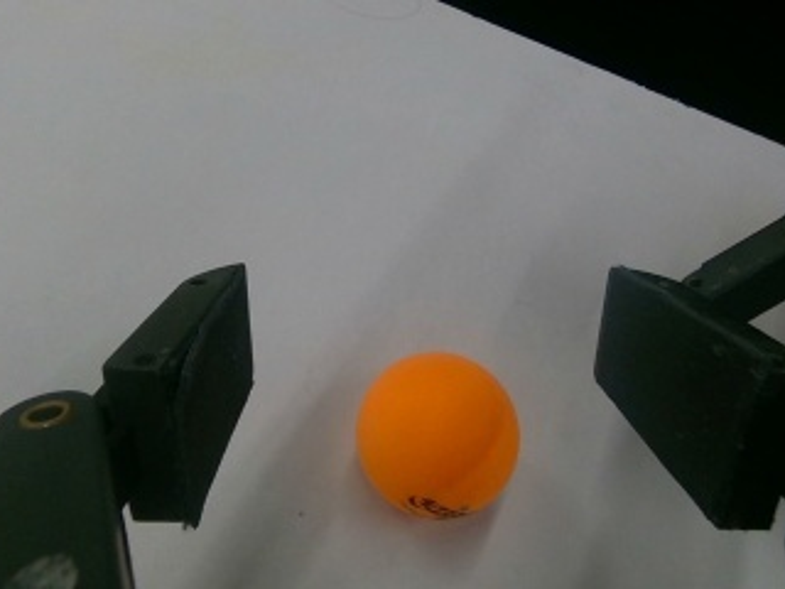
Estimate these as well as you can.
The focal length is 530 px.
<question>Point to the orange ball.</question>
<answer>(437,435)</answer>
